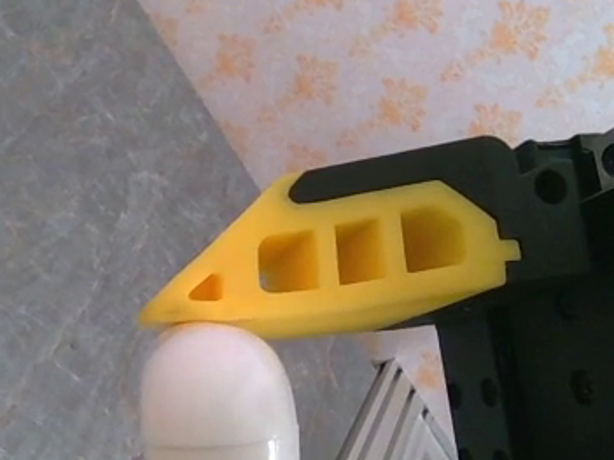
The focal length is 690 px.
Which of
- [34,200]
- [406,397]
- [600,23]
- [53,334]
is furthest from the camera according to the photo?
[406,397]

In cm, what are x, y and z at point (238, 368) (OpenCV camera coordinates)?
(-0.9, 1.9, 9.2)

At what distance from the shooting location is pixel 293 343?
25.89 inches

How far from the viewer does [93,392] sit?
42.5 cm

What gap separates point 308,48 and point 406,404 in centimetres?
40.6

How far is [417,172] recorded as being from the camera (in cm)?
12.4

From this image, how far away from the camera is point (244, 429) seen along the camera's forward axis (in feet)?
0.29

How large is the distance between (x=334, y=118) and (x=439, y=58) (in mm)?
119

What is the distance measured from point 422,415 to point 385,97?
363 millimetres

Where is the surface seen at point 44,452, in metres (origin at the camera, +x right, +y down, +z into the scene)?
(-0.151, 0.128, 0.372)

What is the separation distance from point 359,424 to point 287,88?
1.191ft

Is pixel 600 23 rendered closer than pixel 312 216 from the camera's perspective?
No

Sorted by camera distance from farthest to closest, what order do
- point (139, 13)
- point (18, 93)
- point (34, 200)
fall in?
point (139, 13), point (18, 93), point (34, 200)

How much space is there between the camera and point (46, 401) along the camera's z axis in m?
0.39

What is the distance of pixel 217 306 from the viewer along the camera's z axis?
11.9 cm

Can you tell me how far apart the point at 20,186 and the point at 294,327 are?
39.2 centimetres

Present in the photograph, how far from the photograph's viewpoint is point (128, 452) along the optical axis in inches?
16.70

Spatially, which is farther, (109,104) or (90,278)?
(109,104)

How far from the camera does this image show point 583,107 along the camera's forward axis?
0.69 metres

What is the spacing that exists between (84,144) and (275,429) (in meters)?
0.49

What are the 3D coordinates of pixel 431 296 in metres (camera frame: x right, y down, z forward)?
(0.021, 0.012, 0.122)

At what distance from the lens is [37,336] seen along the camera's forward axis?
410 millimetres

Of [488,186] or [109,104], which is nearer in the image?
[488,186]
